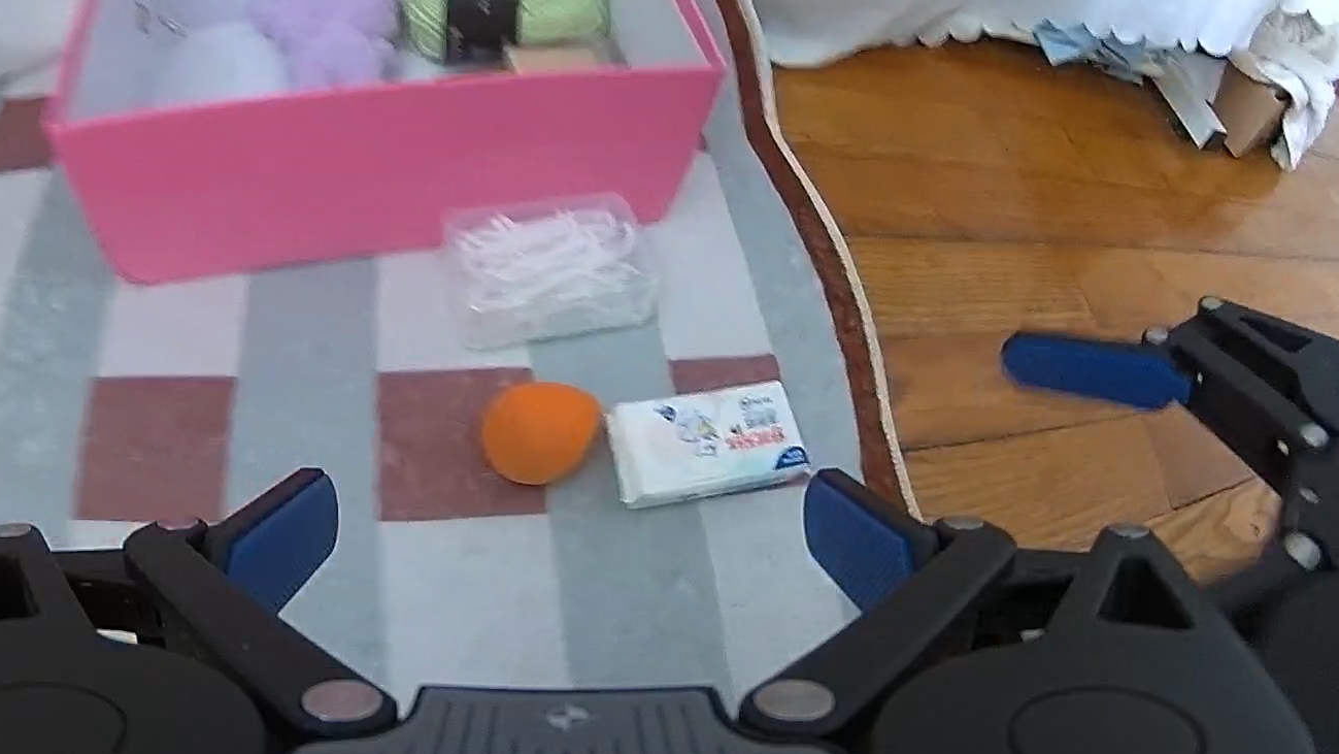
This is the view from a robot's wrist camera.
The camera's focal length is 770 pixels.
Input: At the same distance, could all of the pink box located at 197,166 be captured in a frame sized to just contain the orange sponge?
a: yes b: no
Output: b
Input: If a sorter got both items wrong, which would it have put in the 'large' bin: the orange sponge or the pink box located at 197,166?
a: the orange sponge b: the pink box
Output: a
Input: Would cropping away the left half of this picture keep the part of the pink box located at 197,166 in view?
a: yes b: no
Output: b
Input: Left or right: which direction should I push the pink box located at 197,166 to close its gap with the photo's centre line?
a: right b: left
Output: a
